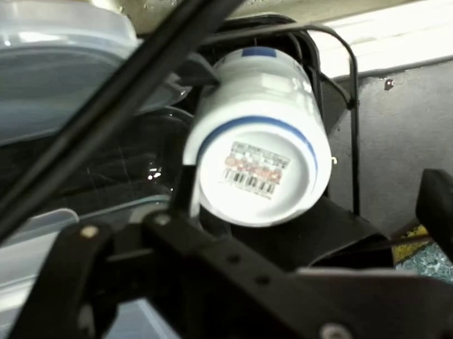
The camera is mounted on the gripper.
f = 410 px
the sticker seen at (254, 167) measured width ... 2.8 cm
